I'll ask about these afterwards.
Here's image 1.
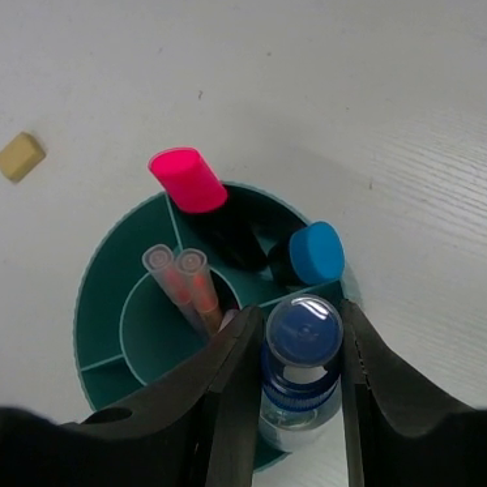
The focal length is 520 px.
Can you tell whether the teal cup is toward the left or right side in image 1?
Left
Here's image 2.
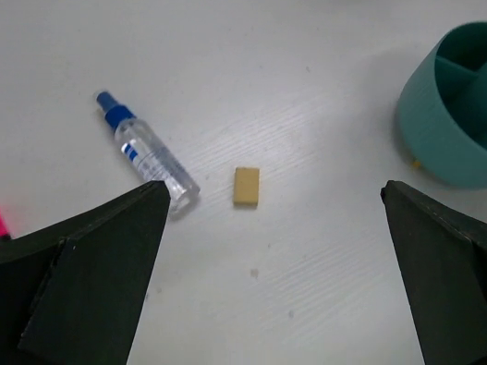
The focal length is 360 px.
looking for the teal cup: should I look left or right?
Right
